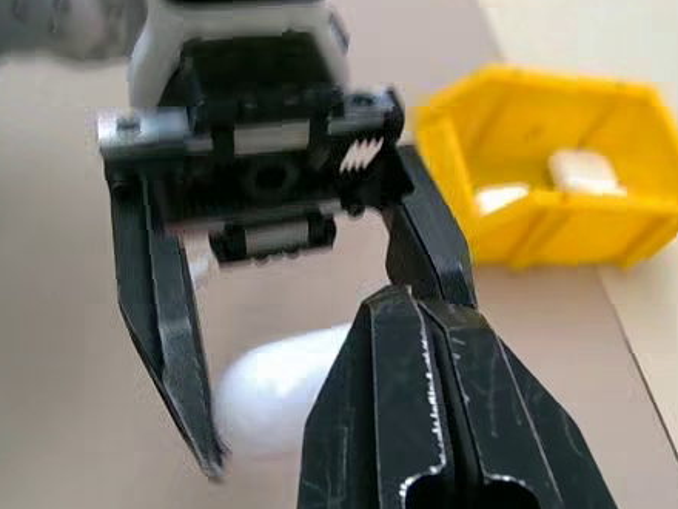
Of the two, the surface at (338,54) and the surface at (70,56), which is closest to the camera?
the surface at (338,54)
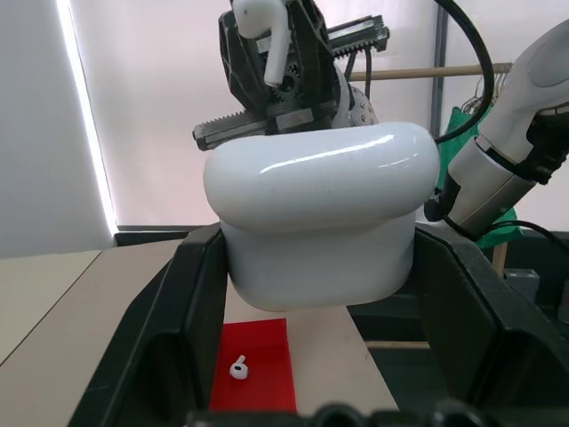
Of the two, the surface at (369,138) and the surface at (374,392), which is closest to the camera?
the surface at (369,138)
